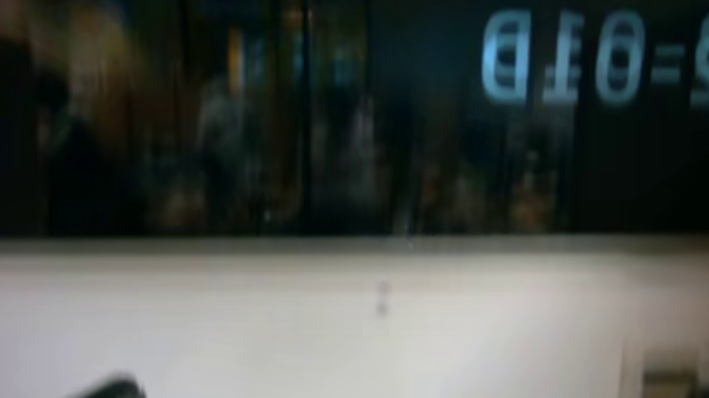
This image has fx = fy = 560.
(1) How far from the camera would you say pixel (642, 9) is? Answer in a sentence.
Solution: I'd say 71.1 cm.
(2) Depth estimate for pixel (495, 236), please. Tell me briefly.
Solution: Roughly 77.1 cm from the viewpoint.
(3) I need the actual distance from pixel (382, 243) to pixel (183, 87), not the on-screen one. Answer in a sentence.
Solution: I get 34.3 cm.
